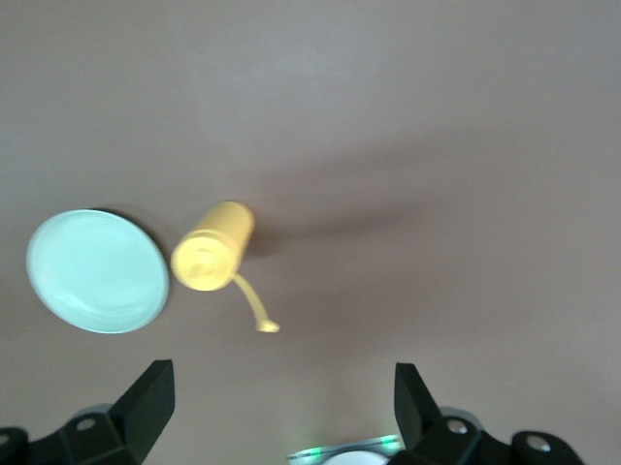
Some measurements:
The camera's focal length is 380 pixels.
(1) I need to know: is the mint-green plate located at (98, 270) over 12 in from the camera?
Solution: Yes
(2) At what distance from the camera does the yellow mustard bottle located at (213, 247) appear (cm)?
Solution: About 38.6 cm
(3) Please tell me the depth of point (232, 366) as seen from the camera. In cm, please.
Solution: About 62.8 cm
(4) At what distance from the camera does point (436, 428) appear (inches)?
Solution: About 4.1 in
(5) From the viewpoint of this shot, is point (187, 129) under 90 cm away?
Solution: Yes
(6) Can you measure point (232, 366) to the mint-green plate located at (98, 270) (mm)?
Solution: About 261 mm
